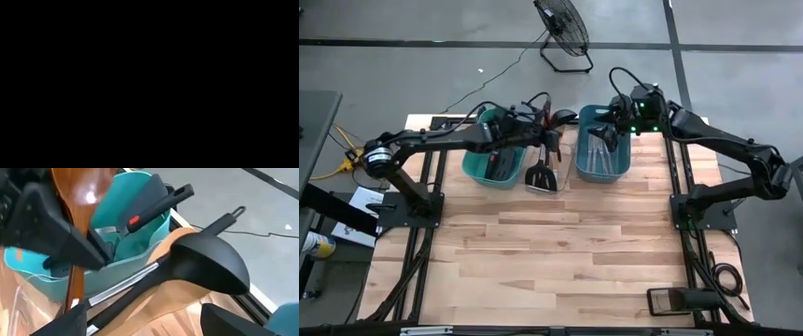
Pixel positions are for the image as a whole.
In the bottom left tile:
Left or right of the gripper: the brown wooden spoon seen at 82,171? Left, that's it.
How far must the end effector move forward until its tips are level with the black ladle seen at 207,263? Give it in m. Something like 0.131 meters.
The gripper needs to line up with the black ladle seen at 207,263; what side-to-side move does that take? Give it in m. Probably 0.070 meters to the right.
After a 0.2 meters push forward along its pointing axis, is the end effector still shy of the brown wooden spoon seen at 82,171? no
